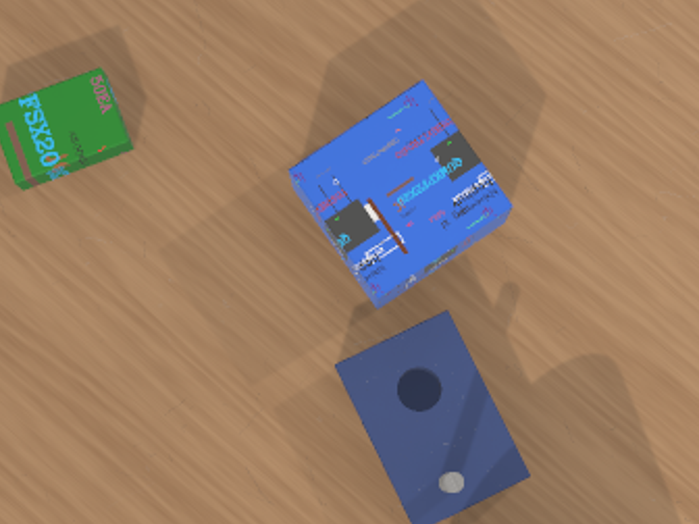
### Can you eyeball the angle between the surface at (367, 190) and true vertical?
90 deg

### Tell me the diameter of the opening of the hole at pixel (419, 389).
0.020 m

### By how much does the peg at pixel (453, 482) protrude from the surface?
0.043 m

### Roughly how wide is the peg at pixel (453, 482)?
0.009 m

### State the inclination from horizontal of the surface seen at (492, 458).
0 deg

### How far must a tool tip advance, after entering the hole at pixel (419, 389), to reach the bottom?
0.016 m

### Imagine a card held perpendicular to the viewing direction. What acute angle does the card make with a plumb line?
81 deg

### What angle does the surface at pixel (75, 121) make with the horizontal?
0 deg

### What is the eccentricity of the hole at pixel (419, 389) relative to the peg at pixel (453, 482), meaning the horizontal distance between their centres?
0.043 m

